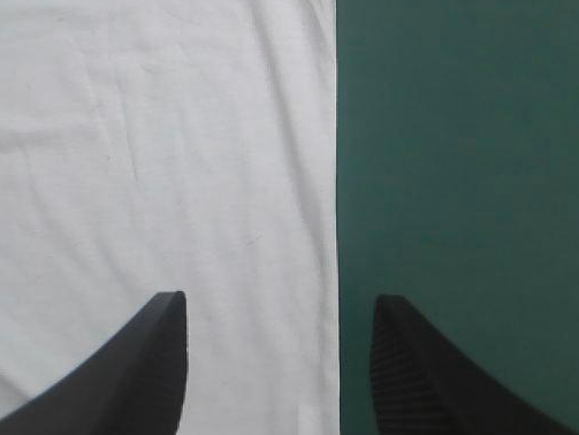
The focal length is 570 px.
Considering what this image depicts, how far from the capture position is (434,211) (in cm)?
35.2

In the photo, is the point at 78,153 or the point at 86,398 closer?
the point at 86,398

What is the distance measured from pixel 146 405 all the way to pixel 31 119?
330mm

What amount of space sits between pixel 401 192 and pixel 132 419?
11.39 inches

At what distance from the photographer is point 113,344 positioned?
9.5 centimetres

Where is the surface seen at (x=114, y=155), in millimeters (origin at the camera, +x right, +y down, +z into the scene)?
(-114, -40, 367)

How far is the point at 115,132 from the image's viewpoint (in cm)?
36.9

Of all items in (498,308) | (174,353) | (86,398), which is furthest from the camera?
(498,308)

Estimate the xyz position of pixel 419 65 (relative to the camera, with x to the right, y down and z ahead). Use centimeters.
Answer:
(8.4, -9.8, 36.5)

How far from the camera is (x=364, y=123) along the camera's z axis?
0.362m

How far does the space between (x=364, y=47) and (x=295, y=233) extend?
0.130 meters

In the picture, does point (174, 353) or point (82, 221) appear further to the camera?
point (82, 221)

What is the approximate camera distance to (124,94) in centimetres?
37.2

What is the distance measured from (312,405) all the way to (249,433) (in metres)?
0.040

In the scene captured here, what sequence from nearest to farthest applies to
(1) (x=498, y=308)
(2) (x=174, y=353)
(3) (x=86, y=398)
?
(3) (x=86, y=398) → (2) (x=174, y=353) → (1) (x=498, y=308)

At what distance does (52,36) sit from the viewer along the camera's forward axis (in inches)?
14.94

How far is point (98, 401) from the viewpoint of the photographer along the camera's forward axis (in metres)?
0.079

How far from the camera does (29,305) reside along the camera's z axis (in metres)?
0.354

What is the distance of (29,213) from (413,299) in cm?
24.7

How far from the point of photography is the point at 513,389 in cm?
33.6

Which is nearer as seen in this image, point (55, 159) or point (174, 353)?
point (174, 353)

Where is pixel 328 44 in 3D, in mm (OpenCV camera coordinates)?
(26, -114, 370)

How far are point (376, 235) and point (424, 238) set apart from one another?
2.8 centimetres
